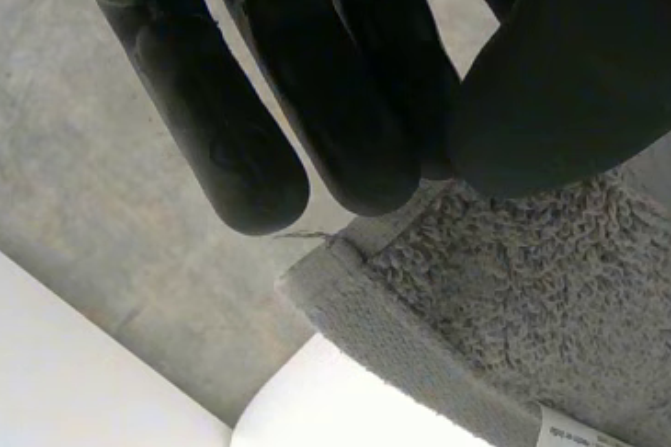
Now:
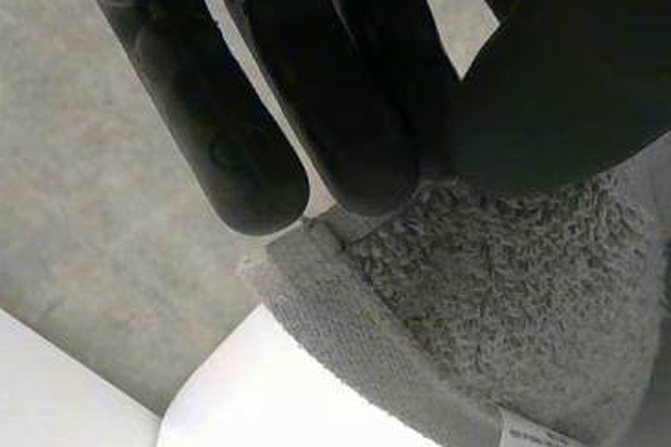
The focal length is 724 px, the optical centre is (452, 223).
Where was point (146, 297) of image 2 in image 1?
[220, 308]
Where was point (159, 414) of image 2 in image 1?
[230, 425]
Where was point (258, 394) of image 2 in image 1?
[332, 408]
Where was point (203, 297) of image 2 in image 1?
[275, 309]
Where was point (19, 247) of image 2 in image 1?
[102, 256]
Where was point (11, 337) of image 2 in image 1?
[93, 344]
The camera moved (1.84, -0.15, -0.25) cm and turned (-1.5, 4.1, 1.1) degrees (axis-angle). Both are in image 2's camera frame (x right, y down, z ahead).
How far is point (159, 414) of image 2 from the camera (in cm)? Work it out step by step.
Same point in image 1: (230, 425)
Lens distortion: small
Without the rotation = (230, 425) rotated by (1.5, -4.1, -1.1) degrees = (178, 414)
Parallax in x = 178 - 159 = 19 px
Pixels from centre = 178 - 452 = -274 px
Depth = (focal length × move right - pixels from centre × move ahead) / parallax = (724 × 1.84 - (-274) × (-0.25)) / 19 = (1332.16 - 68.5) / 19 = 1263.66 / 19 = 66.5 cm
